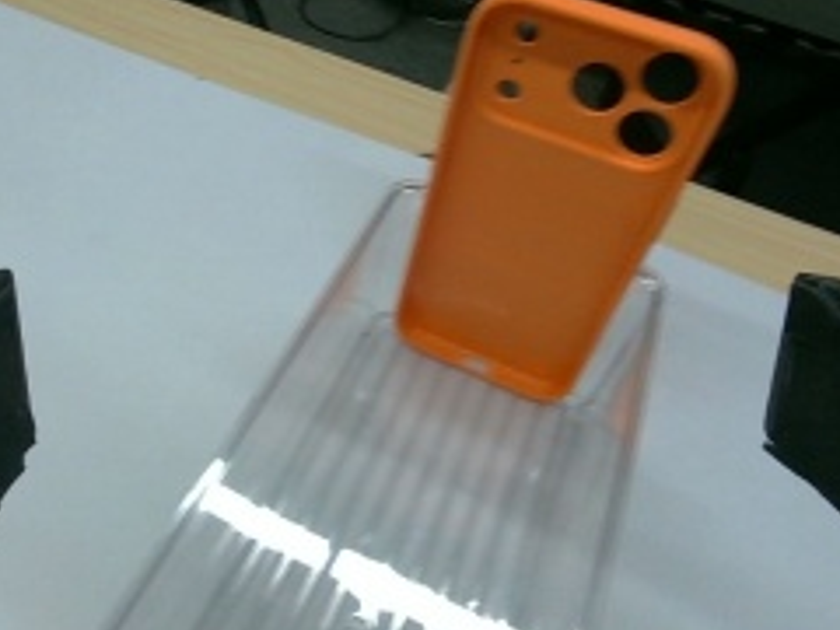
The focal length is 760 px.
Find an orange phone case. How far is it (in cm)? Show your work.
Location: (600, 64)
Opposite edges: (439, 156), (658, 229)
Size in the image = √((658 - 439)² + (229 - 156)²) = 231 px
Physical size ≈ 7.4 cm
Distance from the camera = focal length × physical size / size in the image = 760 × 7.4 / 231 = 24.3 cm
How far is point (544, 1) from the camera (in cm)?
21.7
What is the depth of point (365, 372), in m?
0.31
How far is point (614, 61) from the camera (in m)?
0.22
